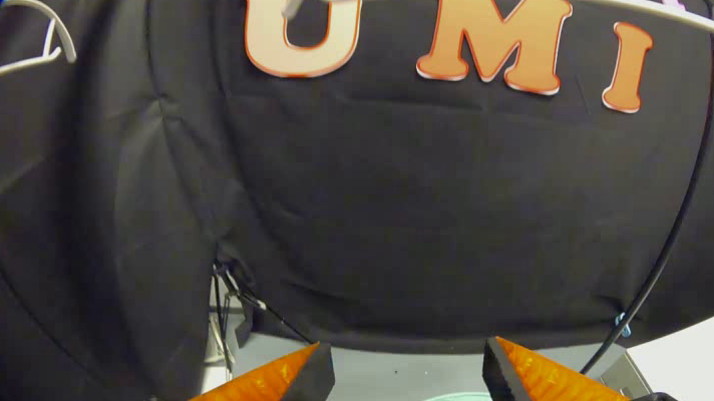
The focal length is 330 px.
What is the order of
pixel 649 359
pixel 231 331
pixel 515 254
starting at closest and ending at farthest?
pixel 649 359, pixel 515 254, pixel 231 331

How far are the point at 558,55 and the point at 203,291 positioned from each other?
1.202m

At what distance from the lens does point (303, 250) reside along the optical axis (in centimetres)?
97.8

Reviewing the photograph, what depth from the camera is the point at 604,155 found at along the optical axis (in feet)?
2.075

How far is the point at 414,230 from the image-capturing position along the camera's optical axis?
2.902 ft

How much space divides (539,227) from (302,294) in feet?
2.716

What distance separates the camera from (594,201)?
0.705 m

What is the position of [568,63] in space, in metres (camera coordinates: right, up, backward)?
(0.473, 0.372, -0.564)

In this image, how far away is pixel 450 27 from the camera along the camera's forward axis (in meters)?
0.582

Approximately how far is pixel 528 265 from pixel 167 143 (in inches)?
43.77

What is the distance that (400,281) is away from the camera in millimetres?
994

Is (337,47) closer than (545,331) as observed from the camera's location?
Yes

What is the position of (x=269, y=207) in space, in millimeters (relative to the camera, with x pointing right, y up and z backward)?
(-256, -20, -909)

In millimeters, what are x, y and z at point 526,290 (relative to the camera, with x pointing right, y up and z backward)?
(571, -352, -944)

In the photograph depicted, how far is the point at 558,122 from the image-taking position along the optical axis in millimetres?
647

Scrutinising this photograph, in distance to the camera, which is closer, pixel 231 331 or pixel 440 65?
pixel 440 65

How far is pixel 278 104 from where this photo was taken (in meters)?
0.748

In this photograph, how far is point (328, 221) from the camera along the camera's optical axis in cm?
90.8

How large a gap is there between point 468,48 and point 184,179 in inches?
31.00

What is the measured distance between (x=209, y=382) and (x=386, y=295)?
0.758 meters

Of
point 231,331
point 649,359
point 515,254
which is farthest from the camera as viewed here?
point 231,331

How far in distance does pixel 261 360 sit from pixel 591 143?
136.2cm
